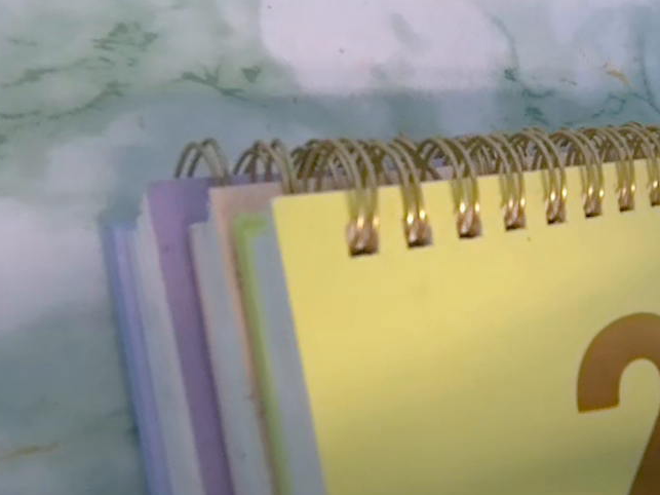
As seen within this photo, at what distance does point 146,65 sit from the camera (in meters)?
0.13

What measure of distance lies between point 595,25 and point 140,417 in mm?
141

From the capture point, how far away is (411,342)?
0.09 metres

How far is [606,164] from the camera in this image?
114mm

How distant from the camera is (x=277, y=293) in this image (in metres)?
0.09

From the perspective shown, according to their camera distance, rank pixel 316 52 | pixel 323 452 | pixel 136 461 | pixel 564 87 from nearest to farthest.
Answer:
pixel 323 452 < pixel 136 461 < pixel 316 52 < pixel 564 87

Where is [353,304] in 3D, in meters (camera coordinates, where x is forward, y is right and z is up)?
(0.090, 0.004, -0.007)

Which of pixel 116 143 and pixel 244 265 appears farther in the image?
pixel 116 143

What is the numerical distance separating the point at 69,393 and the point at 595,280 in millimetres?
82

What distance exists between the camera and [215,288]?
3.80 inches

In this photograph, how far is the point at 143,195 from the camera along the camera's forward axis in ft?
0.41

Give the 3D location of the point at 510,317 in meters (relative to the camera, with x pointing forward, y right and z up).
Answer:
(0.099, 0.027, -0.010)

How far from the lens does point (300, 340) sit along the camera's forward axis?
0.285ft

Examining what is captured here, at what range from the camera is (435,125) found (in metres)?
0.15

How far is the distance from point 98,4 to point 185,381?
6.3cm

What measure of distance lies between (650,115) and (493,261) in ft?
0.35

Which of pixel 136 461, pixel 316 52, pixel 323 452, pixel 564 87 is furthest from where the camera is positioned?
pixel 564 87

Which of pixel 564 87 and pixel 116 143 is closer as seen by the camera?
pixel 116 143

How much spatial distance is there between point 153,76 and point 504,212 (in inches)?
2.58

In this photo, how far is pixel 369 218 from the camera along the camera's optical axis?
0.09 metres

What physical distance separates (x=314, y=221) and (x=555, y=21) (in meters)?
0.11

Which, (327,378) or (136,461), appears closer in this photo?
(327,378)

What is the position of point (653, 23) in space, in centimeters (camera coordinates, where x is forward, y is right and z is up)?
(18.6, 9.4, 6.2)
